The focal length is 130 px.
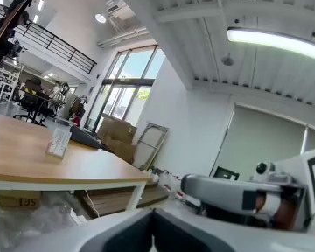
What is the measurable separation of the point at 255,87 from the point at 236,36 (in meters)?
1.667

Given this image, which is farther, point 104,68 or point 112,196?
point 104,68

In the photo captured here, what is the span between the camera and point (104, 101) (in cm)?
557.2

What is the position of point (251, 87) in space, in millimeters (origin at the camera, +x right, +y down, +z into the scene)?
(2075, -905, 2597)

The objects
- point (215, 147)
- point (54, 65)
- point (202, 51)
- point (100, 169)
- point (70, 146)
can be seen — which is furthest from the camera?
point (54, 65)

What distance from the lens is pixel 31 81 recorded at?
2379 millimetres

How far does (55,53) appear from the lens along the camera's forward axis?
4624mm

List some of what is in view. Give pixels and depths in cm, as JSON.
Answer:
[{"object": "card stand", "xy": [59, 142], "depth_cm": 59.7}]

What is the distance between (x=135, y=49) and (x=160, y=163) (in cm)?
519.5

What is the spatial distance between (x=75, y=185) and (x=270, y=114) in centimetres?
346.1

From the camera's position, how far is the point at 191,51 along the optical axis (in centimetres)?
244.1

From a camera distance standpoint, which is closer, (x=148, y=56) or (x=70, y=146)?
(x=70, y=146)

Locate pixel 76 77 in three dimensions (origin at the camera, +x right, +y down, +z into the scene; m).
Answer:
(-3.964, -2.523, 5.810)

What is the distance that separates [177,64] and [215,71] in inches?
33.80

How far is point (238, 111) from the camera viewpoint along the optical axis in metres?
2.800

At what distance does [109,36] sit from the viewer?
590.5 cm

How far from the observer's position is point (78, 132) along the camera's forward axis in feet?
3.593

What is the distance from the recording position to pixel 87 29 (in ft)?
17.236
